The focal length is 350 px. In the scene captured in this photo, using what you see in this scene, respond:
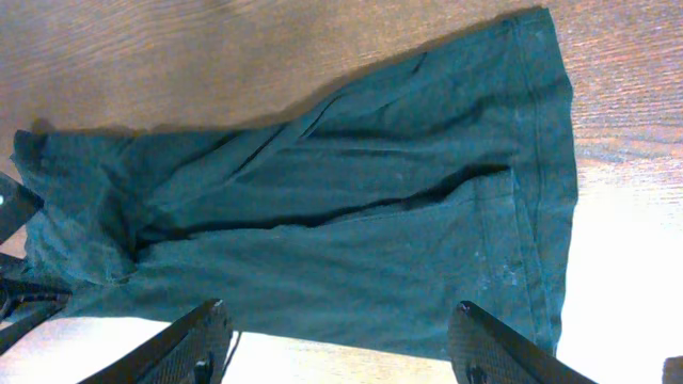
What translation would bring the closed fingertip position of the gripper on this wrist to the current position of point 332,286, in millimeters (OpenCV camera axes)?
(-5, 47, 201)

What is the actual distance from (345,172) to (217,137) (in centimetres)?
13.0

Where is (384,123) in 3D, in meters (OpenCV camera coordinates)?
(0.037, -0.054, 0.275)

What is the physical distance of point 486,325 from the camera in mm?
76

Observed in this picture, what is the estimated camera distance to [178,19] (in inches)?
13.03

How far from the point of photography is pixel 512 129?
0.807 ft

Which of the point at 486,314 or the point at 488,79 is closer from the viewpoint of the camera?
the point at 486,314

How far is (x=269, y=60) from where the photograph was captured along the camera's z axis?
304 mm

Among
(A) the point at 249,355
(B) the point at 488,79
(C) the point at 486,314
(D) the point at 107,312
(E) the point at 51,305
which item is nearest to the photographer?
(C) the point at 486,314

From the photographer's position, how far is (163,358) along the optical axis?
62 millimetres

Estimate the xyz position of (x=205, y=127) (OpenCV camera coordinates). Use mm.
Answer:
(-127, -61, 329)

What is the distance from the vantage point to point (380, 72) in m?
0.273

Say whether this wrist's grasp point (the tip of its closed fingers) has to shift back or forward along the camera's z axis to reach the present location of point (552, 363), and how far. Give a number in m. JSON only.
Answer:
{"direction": "back", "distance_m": 0.034}

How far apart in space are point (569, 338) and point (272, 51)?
323 millimetres

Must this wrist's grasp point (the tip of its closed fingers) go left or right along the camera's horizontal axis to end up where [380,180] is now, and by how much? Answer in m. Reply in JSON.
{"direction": "right", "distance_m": 0.034}

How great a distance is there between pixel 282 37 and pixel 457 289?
0.831 ft

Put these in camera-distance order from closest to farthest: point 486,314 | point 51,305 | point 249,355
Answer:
point 486,314 < point 51,305 < point 249,355

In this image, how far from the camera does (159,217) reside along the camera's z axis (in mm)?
351

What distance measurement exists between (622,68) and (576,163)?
0.218 ft

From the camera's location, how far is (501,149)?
9.82 inches

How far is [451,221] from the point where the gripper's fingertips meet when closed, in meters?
0.190

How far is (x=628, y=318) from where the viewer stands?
0.233 meters

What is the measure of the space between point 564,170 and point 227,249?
0.919 ft

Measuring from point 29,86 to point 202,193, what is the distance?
0.892 ft

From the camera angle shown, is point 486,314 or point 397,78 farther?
point 397,78

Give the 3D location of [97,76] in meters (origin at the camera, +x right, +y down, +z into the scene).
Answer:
(-0.259, -0.123, 0.368)

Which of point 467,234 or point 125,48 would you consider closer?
point 467,234
